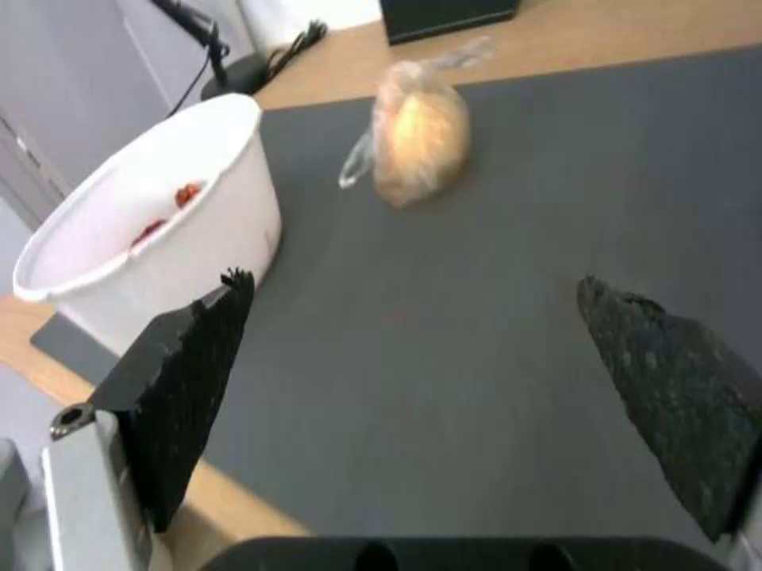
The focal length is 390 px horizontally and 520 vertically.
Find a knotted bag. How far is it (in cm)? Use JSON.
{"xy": [417, 143], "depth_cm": 33.4}
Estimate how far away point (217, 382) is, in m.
0.100
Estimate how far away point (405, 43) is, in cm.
61.2
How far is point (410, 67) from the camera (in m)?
0.342
